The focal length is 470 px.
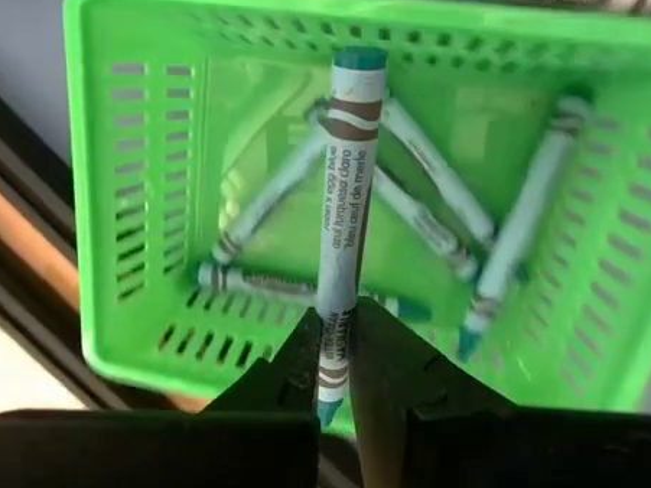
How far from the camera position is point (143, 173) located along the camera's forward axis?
143 millimetres

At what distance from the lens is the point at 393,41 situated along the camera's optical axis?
11.9 cm

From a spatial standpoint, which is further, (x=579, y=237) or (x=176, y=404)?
(x=176, y=404)

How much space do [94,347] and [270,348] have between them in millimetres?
57

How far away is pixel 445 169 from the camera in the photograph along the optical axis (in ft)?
0.515

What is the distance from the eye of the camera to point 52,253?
198mm

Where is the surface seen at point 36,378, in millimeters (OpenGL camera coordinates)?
(-145, -68, -219)

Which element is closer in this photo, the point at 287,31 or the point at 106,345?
the point at 287,31

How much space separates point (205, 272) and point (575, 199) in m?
0.127

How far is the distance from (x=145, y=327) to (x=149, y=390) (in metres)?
0.068

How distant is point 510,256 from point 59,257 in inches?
7.19

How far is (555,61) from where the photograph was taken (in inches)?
4.87

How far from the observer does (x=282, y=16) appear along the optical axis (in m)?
0.106

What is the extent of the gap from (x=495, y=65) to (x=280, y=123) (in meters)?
0.069

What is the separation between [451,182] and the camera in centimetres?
15.8

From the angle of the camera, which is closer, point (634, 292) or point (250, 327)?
point (634, 292)

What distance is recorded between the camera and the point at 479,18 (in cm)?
9.7

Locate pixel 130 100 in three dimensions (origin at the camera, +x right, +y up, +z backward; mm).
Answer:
(-56, 42, -130)

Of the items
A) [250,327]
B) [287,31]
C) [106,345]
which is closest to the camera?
[287,31]

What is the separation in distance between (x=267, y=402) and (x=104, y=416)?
0.097ft

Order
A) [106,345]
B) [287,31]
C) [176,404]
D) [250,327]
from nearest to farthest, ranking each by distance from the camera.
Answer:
[287,31]
[106,345]
[250,327]
[176,404]

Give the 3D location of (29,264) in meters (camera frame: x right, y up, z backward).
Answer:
(-0.136, -0.010, -0.202)

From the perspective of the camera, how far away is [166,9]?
0.111 m
